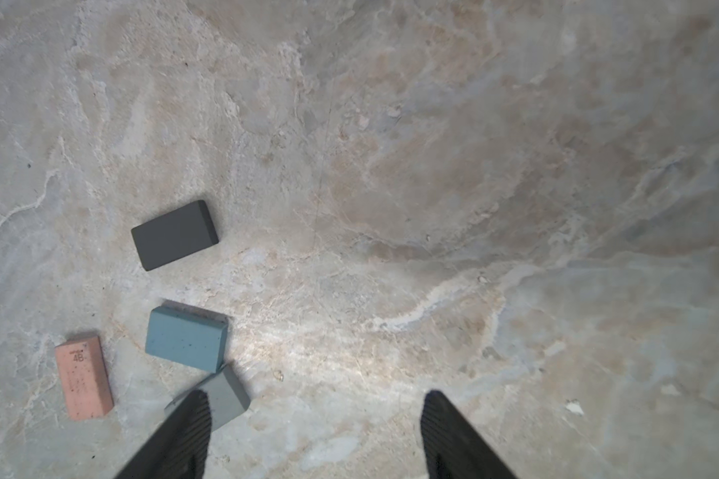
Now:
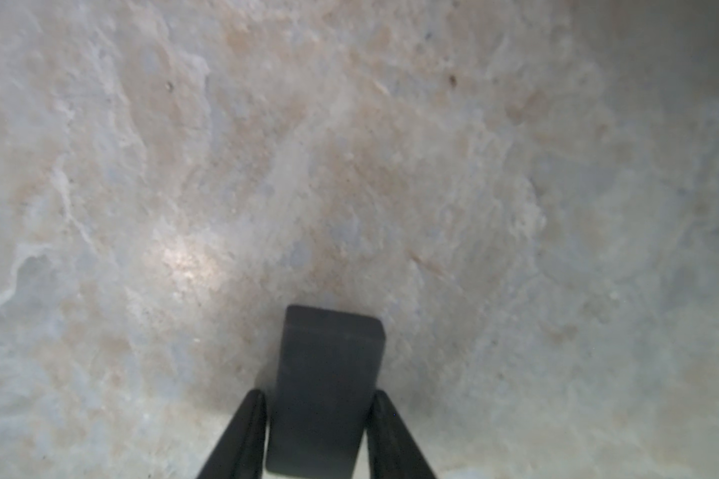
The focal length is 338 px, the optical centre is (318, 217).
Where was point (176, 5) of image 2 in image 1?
[94, 68]
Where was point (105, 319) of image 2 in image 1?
[80, 199]
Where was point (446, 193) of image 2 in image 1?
[197, 107]
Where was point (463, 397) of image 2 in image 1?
[235, 204]
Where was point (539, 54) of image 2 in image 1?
[213, 46]
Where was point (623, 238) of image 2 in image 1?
[274, 106]
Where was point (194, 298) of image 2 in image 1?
[112, 179]
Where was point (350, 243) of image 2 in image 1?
[166, 138]
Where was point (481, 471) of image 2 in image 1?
[259, 249]
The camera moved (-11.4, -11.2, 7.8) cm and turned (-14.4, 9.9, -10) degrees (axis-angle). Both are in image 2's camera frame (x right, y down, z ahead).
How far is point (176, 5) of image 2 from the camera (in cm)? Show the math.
Same point in image 1: (94, 68)
Lens distortion: small, but non-square pixels can throw off triangulation
Depth by eye ≈ 6.9 cm
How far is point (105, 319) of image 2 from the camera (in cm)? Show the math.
Same point in image 1: (80, 199)
Lens distortion: small
Without the rotation = (80, 199) rotated by (14.4, -9.9, 10) degrees = (-26, 42)
Disparity in y = 42 − 319 = -277 px
Pixels from centre = 42 − 217 = -175 px
Depth = (focal length × move down − pixels from centre × move ahead) / disparity = (338 × (-11.2) − (-175) × 7.8) / (-277) = (-3785.6 − (-1365)) / (-277) = -2420.6 / (-277) = 8.7 cm
